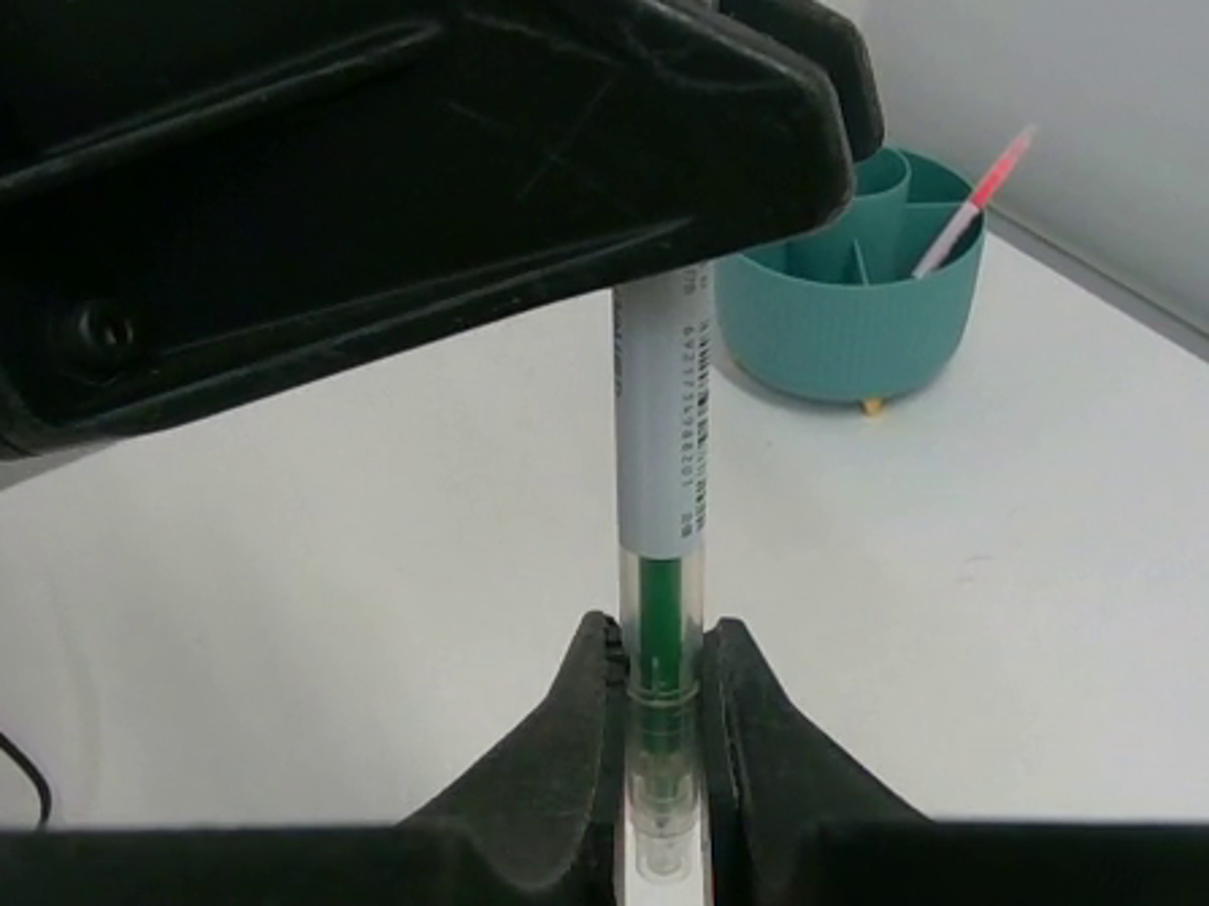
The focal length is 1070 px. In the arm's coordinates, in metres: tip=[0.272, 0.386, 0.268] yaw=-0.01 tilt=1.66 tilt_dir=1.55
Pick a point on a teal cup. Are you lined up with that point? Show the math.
Teal cup: at (864, 336)
Going straight down, the gripper lands at: (667, 648)
Offset right in the picture ≈ 0.092 m
Offset up in the picture ≈ 0.356 m
Picture right, in the arm's axes = (cos(yaw), sin(yaw)) = (cos(-0.01), sin(-0.01)) = (1.000, -0.010)
Picture up, in the arm's axes = (-sin(yaw), cos(yaw)) = (0.010, 1.000)
Move = offset right · picture right + offset up · picture up = 0.092 · (1.000, -0.010) + 0.356 · (0.010, 1.000) = (0.096, 0.355) m
New position = tip + move = (0.272, 0.386) + (0.096, 0.355) = (0.368, 0.741) m
Distance to move = √(0.096² + 0.355²) = 0.368 m
Lined up (within 0.02 m)? 0.368 ≥ 0.02, so no
